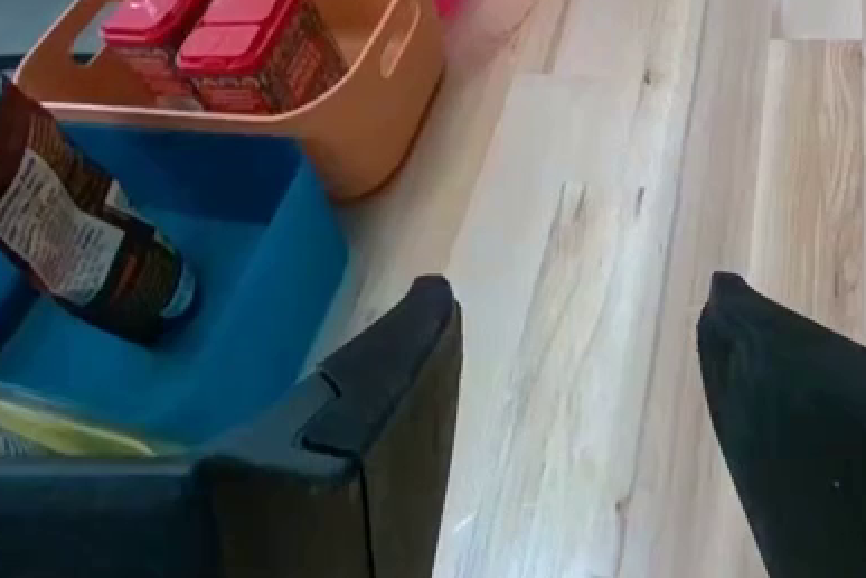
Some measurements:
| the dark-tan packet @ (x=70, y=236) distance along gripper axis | 18.0 centimetres |
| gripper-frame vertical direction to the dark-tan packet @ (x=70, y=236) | down |
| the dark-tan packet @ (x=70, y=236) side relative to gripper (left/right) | left |
